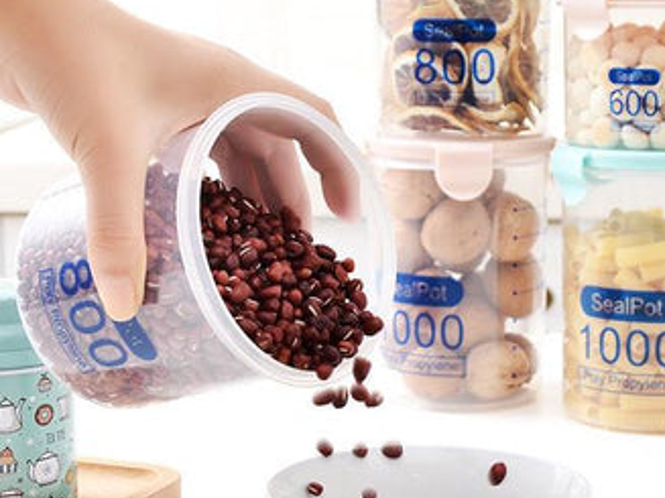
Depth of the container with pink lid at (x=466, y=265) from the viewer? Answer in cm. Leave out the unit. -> 126.1
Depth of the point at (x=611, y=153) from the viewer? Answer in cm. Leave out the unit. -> 121.0
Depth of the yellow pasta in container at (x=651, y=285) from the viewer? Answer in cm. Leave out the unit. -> 120.3
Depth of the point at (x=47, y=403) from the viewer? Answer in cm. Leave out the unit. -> 100.9
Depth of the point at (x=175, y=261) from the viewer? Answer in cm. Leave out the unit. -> 99.1
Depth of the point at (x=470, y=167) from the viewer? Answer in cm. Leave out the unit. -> 124.5
